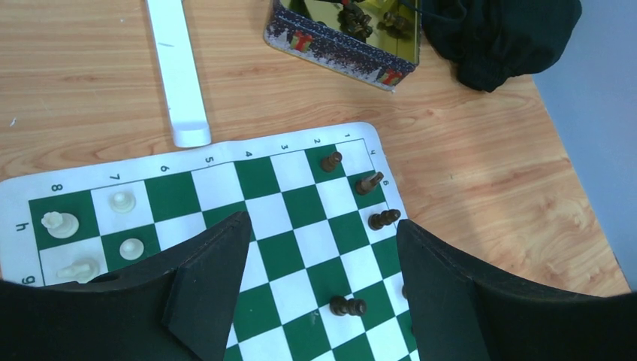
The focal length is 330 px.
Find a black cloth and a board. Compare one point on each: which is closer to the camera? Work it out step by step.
Black cloth: at (502, 37), depth ~ 40.5 cm
Board: at (319, 257), depth ~ 30.5 cm
Depths: 30.5 < 40.5
Closer to the camera: board
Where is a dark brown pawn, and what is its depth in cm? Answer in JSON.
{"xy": [366, 184], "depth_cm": 32.4}
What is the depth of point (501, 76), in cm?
44.1
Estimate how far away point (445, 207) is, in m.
0.386
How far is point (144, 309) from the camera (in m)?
0.064
